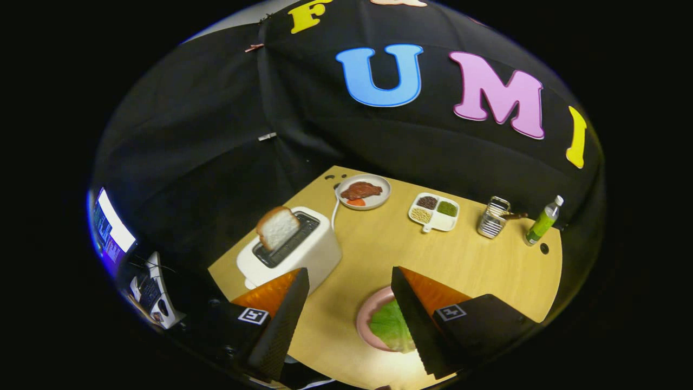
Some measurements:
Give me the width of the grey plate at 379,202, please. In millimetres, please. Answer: Roughly 209 millimetres.
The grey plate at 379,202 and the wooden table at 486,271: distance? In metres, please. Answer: They're about 0.420 metres apart.
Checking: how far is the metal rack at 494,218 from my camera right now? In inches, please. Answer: About 15.6 inches from the camera.
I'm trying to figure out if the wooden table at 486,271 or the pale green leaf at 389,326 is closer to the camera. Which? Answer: The pale green leaf, by the look of it.
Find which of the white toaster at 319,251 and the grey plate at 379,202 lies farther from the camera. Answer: The grey plate, by depth.
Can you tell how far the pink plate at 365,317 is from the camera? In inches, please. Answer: Approximately 11.8 inches.
